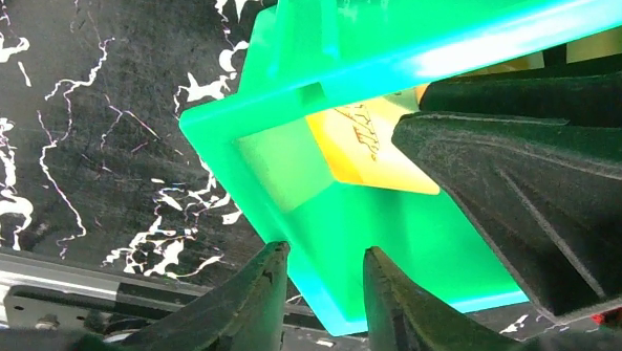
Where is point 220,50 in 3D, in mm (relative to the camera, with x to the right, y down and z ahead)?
(-36, -50, 188)

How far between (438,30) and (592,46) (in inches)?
3.74

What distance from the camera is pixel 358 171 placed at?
200mm

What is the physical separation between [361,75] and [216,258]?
8.19 inches

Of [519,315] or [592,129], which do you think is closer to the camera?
[592,129]

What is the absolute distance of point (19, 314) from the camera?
1.080 ft

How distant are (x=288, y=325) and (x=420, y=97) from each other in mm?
234

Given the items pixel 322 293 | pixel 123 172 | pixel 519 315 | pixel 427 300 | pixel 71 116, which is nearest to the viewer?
pixel 427 300

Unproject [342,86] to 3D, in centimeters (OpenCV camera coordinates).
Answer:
(0.7, -2.0, 10.6)

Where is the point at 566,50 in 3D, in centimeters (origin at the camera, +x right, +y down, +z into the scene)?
(9.3, -4.5, 16.2)

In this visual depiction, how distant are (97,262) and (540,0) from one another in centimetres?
28.4

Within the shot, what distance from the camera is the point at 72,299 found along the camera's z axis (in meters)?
0.324

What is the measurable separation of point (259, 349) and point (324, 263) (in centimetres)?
7.1

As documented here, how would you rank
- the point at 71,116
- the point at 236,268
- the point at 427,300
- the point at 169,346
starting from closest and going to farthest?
the point at 169,346
the point at 427,300
the point at 71,116
the point at 236,268

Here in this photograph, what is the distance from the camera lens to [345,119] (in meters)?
0.183

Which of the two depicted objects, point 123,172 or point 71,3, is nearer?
point 71,3

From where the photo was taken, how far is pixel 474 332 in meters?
0.075

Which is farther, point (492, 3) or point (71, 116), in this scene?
point (71, 116)

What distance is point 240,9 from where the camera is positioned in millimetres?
176

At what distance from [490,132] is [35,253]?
0.280 meters

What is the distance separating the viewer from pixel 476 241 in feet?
0.619

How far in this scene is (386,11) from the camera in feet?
0.410

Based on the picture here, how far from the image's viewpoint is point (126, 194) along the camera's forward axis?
246 mm
